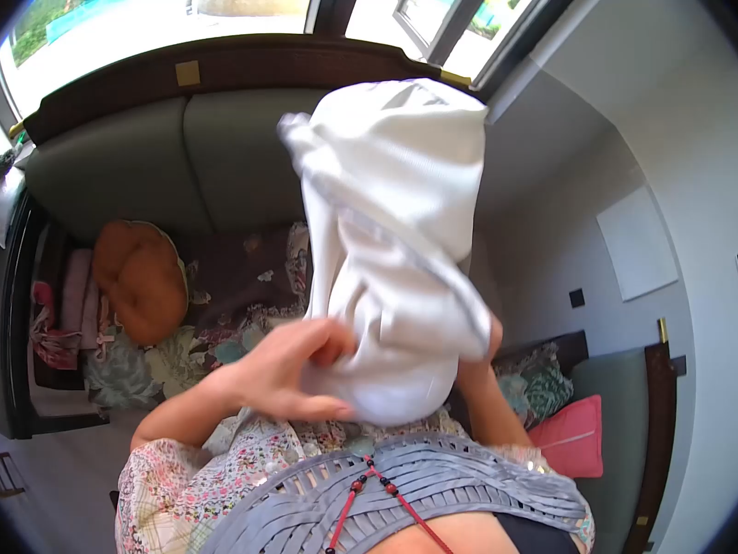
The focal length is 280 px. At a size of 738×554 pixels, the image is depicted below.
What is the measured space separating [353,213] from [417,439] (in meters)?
0.206

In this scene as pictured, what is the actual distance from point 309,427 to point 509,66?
3.366 ft

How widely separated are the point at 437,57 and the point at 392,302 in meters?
0.929

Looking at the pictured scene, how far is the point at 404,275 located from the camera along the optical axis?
21.1cm

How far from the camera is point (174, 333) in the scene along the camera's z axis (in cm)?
71.2

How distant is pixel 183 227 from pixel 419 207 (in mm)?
829

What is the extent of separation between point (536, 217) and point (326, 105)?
3.872 feet

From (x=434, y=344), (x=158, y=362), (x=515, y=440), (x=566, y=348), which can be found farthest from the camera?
(x=566, y=348)

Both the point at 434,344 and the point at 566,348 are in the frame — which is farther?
the point at 566,348

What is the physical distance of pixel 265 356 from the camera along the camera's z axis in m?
0.219

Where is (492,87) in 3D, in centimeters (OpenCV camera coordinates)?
(40.8, -62.7, 71.7)

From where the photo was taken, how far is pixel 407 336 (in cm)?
20.3

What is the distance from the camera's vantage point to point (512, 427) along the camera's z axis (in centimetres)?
31.4

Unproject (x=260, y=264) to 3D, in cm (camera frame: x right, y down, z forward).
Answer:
(-34.6, -4.1, 85.5)

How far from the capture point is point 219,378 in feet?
0.732

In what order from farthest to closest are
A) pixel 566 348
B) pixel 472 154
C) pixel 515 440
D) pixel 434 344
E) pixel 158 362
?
pixel 566 348 > pixel 158 362 > pixel 515 440 > pixel 472 154 > pixel 434 344

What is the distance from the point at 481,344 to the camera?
0.207m

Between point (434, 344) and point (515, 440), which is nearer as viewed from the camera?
point (434, 344)

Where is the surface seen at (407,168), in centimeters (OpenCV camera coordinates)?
(3.4, -9.8, 24.1)

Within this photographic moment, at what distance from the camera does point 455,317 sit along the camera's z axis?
0.679 feet

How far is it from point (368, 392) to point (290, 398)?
0.214ft

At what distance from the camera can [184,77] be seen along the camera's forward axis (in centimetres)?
42.9
